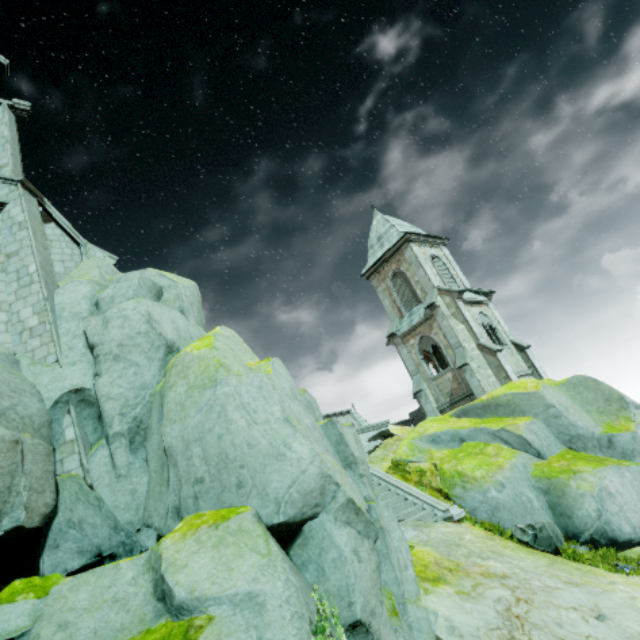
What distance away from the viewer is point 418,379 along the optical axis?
108 feet

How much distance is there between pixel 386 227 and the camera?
37170 mm

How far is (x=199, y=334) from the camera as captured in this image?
12.6 m

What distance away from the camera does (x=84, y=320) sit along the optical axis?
36.6ft

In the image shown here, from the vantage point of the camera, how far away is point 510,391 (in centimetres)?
2293

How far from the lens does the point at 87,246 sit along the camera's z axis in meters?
17.6

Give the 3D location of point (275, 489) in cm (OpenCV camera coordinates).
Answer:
(-76, 281, 713)

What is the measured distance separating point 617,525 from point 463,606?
379 inches

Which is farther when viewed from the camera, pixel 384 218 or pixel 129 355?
pixel 384 218

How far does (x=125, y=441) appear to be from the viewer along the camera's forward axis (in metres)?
9.99

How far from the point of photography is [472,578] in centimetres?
1121

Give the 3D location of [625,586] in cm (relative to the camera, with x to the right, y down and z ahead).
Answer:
(769, 678, 1175)

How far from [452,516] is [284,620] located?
11127 millimetres

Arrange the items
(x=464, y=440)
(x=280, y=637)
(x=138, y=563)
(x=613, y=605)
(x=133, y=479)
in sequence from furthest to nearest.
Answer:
(x=464, y=440) > (x=613, y=605) > (x=133, y=479) > (x=138, y=563) > (x=280, y=637)

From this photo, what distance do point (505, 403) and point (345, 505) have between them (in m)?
17.6

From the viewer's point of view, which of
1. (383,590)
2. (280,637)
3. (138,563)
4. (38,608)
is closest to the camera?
(280,637)

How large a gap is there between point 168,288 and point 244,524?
28.3 ft

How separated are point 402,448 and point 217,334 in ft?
46.3

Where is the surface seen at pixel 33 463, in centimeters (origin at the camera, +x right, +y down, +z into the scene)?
(-540, 270, 769)

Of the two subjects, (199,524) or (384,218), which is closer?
(199,524)

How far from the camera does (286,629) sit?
5.36 metres

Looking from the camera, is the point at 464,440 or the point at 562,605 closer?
the point at 562,605

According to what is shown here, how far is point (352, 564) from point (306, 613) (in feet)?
5.02
